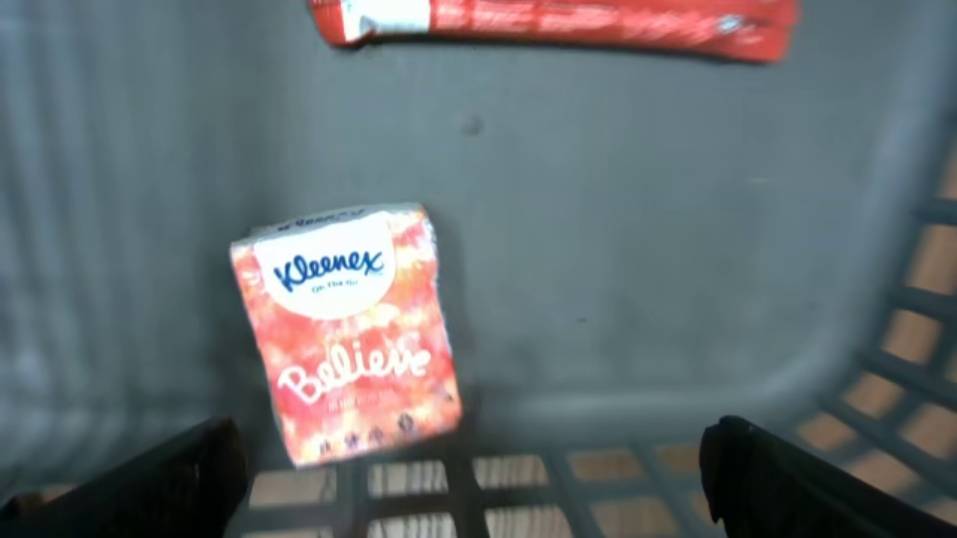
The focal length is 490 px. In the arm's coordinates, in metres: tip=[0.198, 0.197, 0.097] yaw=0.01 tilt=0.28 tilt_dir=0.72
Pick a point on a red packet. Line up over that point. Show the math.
Red packet: at (337, 269)
Where the gripper would land: (438, 333)
Error right in the image ≈ -0.028 m
Error up in the image ≈ 0.021 m
Image right, in the arm's axes = (cos(yaw), sin(yaw)) = (cos(0.01), sin(0.01)) = (1.000, 0.010)
Image up, in the arm's axes = (-sin(yaw), cos(yaw)) = (-0.010, 1.000)
Move = error right × image right + error up × image up = -0.028 × (1.000, 0.010) + 0.021 × (-0.010, 1.000) = (-0.028, 0.021) m
Target = tip + move = (0.198, 0.197) + (-0.028, 0.021) = (0.170, 0.218) m
Length of the move = √((-0.028)² + 0.021²) = 0.035 m
Lined up before the move (within 0.02 m)? 0.035 ≥ 0.02, so no
